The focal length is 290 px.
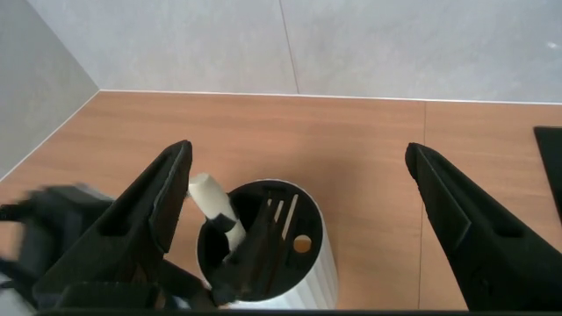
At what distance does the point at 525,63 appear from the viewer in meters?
0.56

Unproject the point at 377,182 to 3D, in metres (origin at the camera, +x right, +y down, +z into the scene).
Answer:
(0.198, 0.050, 0.582)

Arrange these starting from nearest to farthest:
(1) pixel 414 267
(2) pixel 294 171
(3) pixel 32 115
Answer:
(1) pixel 414 267, (2) pixel 294 171, (3) pixel 32 115

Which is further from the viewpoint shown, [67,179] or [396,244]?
[67,179]

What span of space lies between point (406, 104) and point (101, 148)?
0.89 metres

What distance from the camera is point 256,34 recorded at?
690 millimetres

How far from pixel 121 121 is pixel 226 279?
2.808 feet

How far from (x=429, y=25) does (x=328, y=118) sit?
0.30 meters

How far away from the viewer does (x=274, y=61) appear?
737mm

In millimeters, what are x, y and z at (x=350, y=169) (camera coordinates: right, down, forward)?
(153, 27, 615)

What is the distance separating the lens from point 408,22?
0.57 m

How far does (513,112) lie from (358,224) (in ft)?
1.47

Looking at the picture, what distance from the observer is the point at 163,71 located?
888 mm

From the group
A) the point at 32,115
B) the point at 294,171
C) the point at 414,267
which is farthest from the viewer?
the point at 32,115

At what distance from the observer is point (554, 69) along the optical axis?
55.9cm

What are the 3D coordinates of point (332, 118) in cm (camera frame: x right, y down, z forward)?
(13.7, -10.2, 74.3)

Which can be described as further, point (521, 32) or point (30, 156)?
point (30, 156)

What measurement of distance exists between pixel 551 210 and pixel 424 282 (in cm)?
25.6

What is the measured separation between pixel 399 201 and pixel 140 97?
914 millimetres

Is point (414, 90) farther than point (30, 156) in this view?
No

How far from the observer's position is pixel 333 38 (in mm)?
641

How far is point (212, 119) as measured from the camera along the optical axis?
2.809ft

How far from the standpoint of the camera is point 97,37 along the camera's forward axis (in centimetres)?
85.9
